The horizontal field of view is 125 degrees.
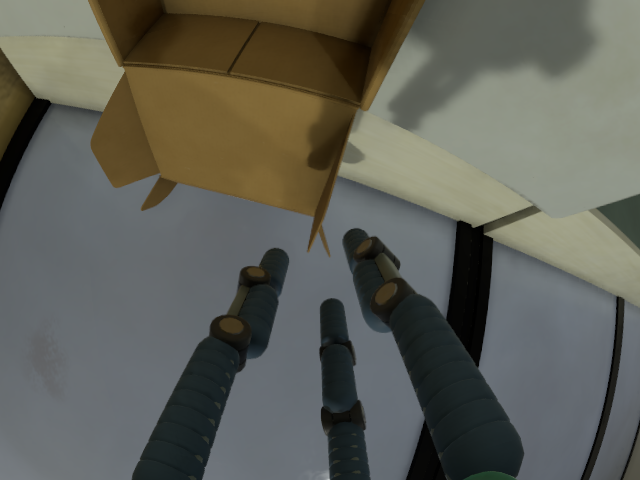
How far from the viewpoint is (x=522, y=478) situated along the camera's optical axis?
404 millimetres

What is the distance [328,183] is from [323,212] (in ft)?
0.10

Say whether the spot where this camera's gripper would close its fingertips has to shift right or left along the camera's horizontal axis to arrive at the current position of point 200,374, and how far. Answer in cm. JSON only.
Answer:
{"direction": "left", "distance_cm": 3.5}

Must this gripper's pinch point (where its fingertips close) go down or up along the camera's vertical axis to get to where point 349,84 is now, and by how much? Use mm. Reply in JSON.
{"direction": "up", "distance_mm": 115}

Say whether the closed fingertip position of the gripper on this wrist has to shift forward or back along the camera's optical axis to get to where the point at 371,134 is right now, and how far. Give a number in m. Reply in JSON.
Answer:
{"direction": "forward", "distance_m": 0.146}

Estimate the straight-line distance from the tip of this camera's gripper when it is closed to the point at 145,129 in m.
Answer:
0.18

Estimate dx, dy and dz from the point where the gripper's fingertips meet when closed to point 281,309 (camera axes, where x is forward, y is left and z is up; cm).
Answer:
(20.0, 5.0, -6.6)

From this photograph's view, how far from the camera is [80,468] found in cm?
22.9

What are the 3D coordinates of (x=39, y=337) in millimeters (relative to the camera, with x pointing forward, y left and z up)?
(257, 389, -135)

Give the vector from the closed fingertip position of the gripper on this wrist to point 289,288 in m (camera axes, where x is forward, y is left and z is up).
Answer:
(0.208, 0.040, -0.039)

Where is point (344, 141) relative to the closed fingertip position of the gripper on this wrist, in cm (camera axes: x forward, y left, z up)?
(0.4, -1.4, 8.2)

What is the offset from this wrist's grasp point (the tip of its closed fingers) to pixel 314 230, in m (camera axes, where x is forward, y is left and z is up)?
(0.053, 0.005, 0.030)

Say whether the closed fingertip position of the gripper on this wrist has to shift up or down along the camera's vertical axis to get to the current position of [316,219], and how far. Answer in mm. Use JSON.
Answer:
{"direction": "up", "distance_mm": 39}

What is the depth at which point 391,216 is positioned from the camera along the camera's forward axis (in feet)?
1.43

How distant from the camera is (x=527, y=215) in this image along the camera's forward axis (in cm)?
36.9

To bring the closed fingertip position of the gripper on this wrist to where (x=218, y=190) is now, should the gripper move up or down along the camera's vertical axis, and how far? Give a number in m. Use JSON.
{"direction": "up", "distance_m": 0.070}

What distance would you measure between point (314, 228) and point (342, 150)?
7.3 centimetres

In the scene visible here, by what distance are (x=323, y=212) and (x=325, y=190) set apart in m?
0.03

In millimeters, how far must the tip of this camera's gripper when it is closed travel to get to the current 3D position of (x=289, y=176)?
99

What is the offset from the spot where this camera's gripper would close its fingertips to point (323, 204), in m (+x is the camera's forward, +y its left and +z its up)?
(0.035, -0.001, 0.047)
